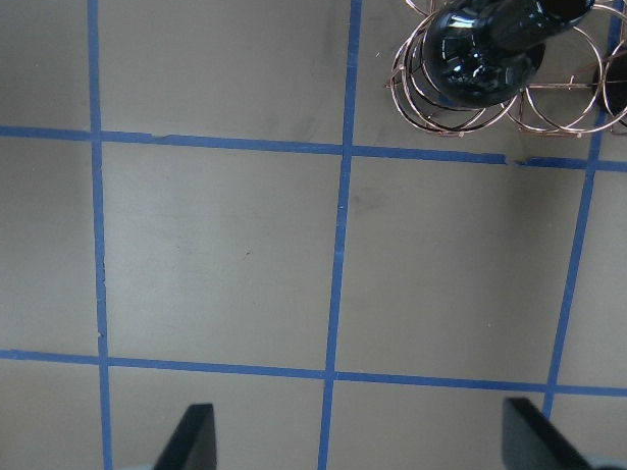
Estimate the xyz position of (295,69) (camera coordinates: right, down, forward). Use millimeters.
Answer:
(-17, -154, 439)

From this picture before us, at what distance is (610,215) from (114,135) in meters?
0.491

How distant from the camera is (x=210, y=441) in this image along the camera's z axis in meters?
0.140

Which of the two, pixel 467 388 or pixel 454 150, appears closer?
pixel 454 150

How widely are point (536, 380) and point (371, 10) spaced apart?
0.411m

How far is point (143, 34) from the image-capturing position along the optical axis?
43.8 cm

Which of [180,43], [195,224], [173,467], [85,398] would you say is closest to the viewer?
[173,467]

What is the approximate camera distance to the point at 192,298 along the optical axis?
0.492 m

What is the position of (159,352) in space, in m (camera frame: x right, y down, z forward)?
(-0.164, 0.125, 0.507)

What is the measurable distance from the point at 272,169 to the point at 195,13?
15.7cm

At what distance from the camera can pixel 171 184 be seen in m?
0.467

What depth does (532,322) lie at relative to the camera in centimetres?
48.4

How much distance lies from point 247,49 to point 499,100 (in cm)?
24.9

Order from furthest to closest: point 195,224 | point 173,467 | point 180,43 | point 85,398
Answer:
point 85,398 > point 195,224 > point 180,43 > point 173,467

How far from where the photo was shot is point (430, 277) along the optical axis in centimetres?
47.8

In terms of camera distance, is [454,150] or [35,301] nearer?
[454,150]

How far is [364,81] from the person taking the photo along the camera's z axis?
43.9cm

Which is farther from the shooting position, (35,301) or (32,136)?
(35,301)

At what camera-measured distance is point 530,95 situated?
0.429 meters

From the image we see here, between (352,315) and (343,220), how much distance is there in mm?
101

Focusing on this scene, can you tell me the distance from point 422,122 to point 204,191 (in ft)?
0.727

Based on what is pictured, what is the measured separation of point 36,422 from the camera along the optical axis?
0.531 m

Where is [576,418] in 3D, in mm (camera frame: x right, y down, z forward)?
(287, 200, 506)
